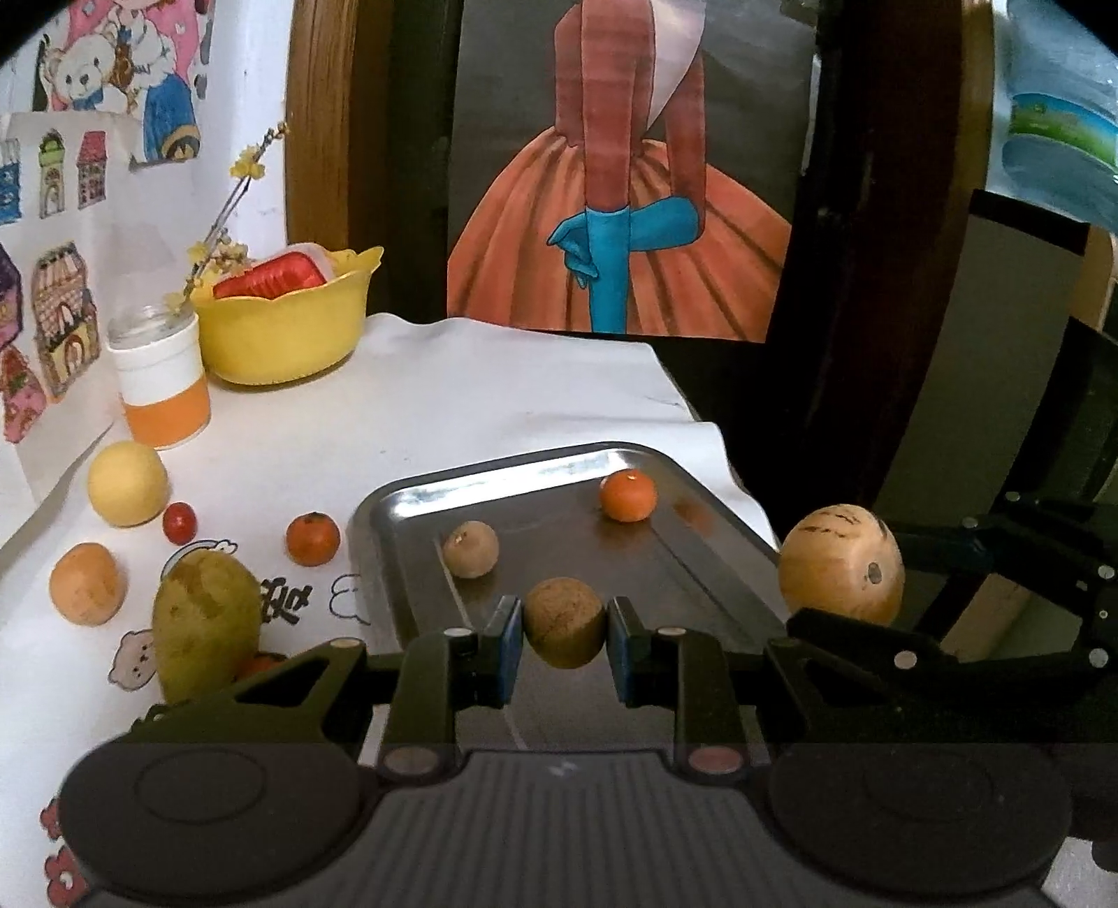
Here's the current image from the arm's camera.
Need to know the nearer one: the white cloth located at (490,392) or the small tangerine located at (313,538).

The small tangerine

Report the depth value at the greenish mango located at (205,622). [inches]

Roughly 6.4 inches

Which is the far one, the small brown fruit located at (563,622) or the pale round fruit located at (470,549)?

The pale round fruit

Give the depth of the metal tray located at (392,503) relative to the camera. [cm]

Roughly 29.2 centimeters

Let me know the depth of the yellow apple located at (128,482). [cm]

Roughly 23.4 centimeters

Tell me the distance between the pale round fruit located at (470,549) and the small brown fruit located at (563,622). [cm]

Roughly 11.7 centimeters

